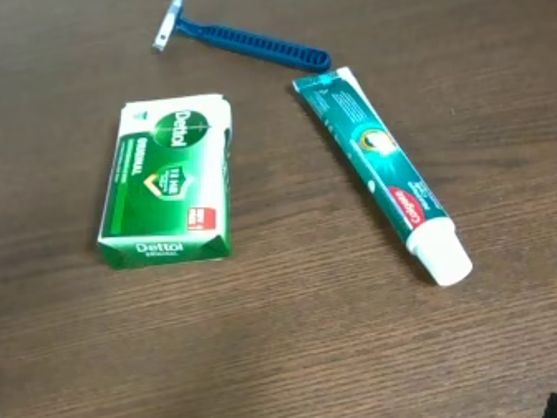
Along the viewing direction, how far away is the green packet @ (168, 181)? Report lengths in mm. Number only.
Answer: 248
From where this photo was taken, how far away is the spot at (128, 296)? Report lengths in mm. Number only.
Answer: 245
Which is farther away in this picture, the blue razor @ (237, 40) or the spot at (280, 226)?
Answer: blue razor @ (237, 40)
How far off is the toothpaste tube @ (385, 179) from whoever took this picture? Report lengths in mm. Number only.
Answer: 252
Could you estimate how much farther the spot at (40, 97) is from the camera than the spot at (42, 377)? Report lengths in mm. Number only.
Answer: 110
